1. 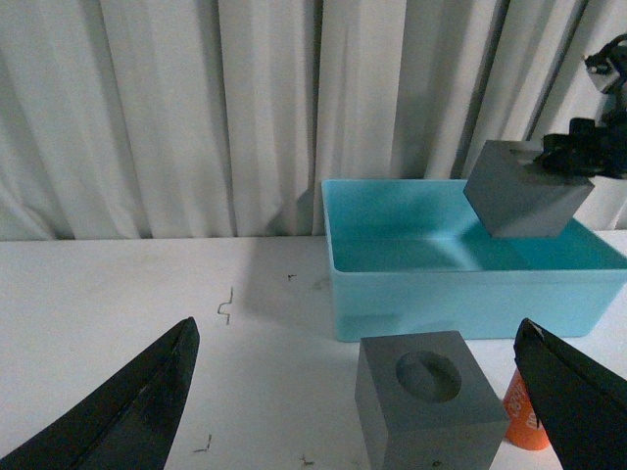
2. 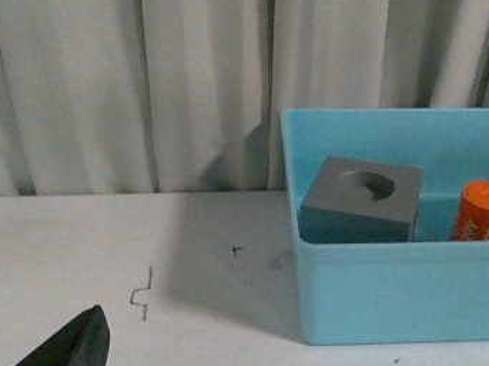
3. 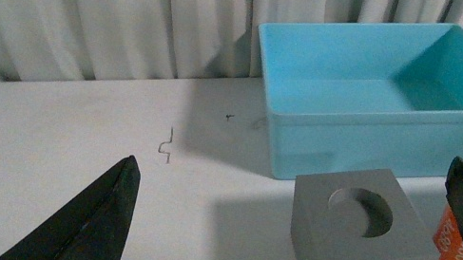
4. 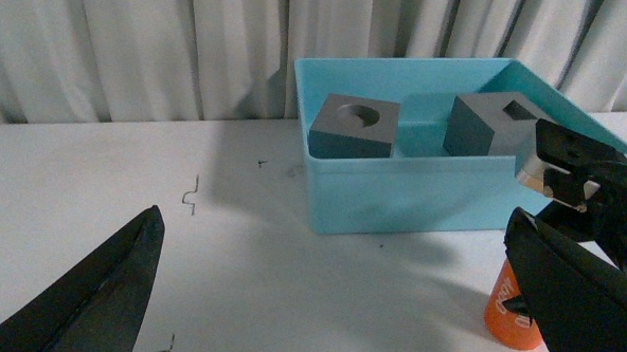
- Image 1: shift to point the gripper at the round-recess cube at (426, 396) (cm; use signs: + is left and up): (-7.9, -18.6)
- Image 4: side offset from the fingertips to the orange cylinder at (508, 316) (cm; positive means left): -16.2
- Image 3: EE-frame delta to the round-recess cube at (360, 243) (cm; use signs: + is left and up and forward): (-7.3, -17.5, +10.5)
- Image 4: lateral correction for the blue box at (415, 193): right
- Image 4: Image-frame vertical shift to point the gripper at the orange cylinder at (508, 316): down
